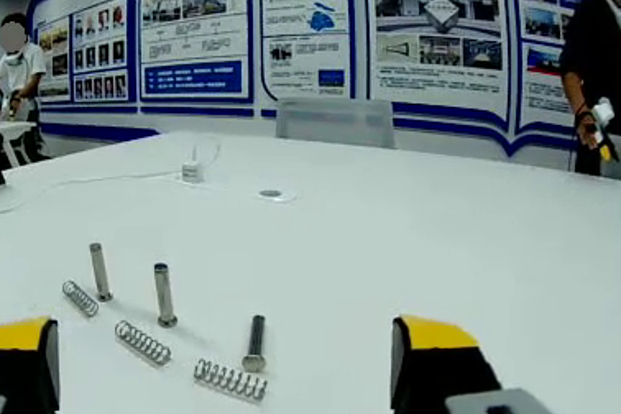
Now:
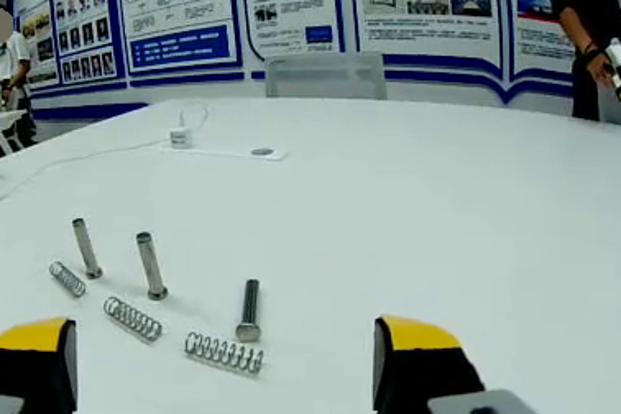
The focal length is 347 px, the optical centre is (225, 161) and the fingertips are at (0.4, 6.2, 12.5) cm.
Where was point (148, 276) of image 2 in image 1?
[160, 304]
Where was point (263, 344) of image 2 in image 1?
[268, 375]
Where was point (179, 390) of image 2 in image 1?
out of view
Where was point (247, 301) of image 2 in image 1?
[253, 335]
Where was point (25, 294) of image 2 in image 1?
[34, 308]
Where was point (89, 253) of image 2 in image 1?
[102, 277]
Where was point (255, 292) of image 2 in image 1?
[261, 327]
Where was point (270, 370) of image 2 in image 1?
[273, 399]
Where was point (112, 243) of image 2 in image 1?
[123, 269]
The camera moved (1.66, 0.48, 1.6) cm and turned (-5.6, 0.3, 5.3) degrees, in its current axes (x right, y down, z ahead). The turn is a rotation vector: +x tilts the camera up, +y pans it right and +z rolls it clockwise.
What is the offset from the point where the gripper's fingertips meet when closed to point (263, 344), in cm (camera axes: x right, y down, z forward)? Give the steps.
In image 1: (268, 375)
Lens distortion: too large to triangulate
Depth by eye ≈ 20.9 cm
Right of the camera ≈ 2.5 cm
Down from the camera ≈ 12.3 cm
From the fingertips = (right, down, depth) - fingertips = (2.5, 12.3, 20.9) - (0.4, 6.2, 12.5) = (2.1, 6.1, 8.4) cm
Between the fingers? no
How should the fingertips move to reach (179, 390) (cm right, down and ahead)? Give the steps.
In image 1: out of view, so can't triangulate
Depth by eye ≈ 17.7 cm
Right of the camera ≈ -2.8 cm
Down from the camera ≈ 14.0 cm
From the fingertips = (right, down, depth) - fingertips = (-2.8, 14.0, 17.7) - (0.4, 6.2, 12.5) = (-3.2, 7.8, 5.2) cm
Between the fingers? no
